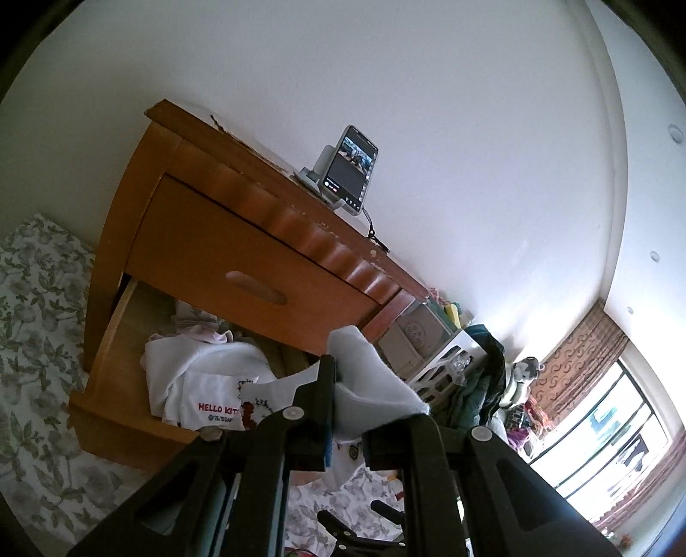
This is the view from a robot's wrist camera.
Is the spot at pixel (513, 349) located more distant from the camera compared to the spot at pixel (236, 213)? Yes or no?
yes
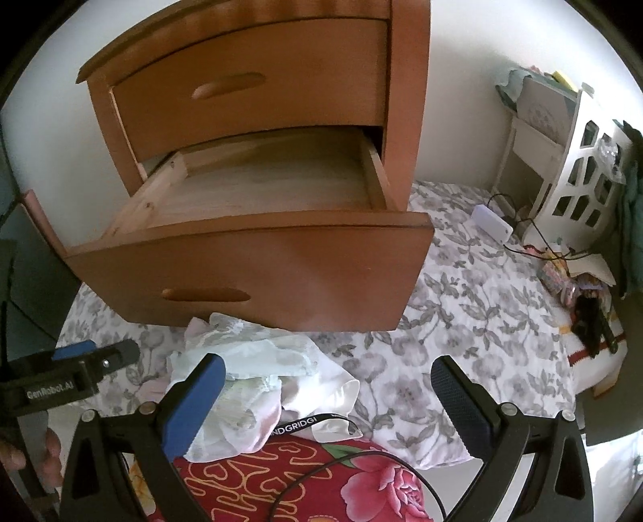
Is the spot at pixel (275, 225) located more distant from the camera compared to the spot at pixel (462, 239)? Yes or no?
no
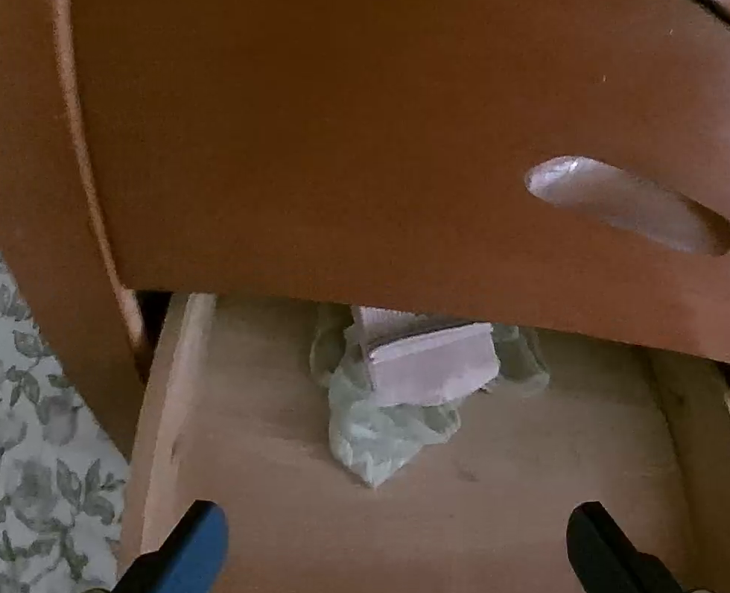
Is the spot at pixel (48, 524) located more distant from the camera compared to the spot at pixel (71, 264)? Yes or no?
yes
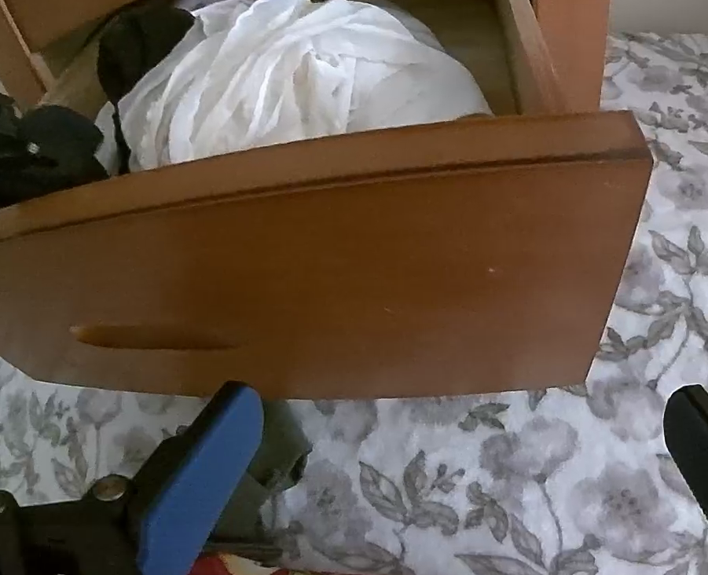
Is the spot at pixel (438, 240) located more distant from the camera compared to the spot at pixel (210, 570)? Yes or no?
no
